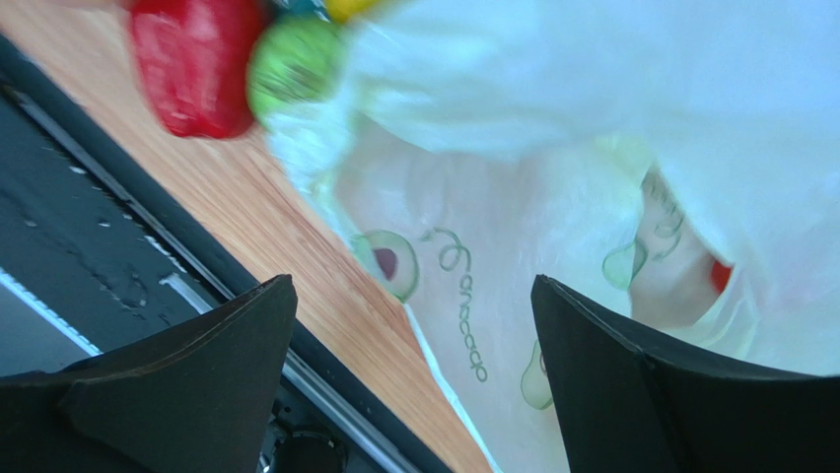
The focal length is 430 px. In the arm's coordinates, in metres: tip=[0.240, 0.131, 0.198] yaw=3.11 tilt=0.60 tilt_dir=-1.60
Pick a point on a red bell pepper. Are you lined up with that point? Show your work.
Red bell pepper: at (193, 34)
Spot straight below the gripper: (415, 223)
Offset right in the picture: about -0.113 m
Offset up in the picture: about 0.097 m
Picture right, in the arm's axes = (cos(yaw), sin(yaw)) = (cos(3.11), sin(3.11)) = (-1.000, 0.032)
Picture up, in the arm's axes = (-sin(yaw), cos(yaw)) = (-0.032, -1.000)
Move = offset right * picture right + offset up * picture up = -0.113 * (-1.000, 0.032) + 0.097 * (-0.032, -1.000) = (0.110, -0.101) m
New position = tip + move = (0.240, 0.131) + (0.110, -0.101) = (0.350, 0.030) m
Distance to move = sqrt(0.110^2 + (-0.101)^2) = 0.149 m
Lined up (within 0.02 m)? 0.149 >= 0.02, so no
